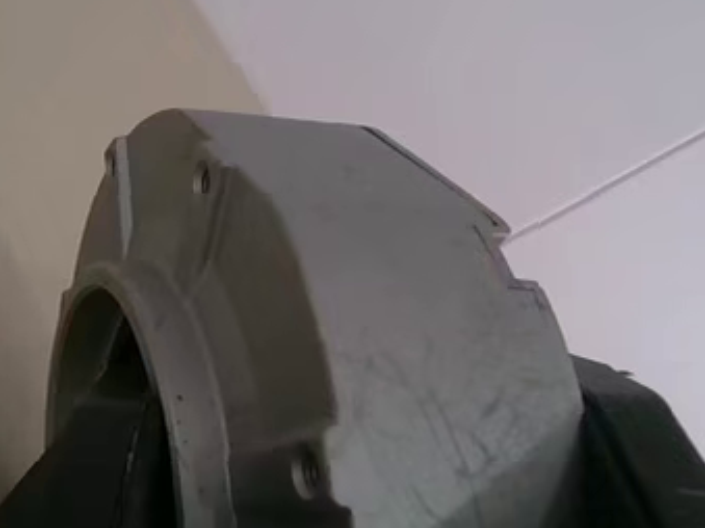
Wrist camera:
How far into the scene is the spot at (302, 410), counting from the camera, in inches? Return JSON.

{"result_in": 2.7}

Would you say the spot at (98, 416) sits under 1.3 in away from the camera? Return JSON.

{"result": false}

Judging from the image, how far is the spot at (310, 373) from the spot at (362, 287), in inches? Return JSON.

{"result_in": 0.4}

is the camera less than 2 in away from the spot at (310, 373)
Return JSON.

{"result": false}

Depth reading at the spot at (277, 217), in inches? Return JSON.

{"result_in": 2.9}

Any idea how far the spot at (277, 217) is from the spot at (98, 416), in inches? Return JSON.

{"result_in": 1.0}

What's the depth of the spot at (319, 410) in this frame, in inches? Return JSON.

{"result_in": 2.6}

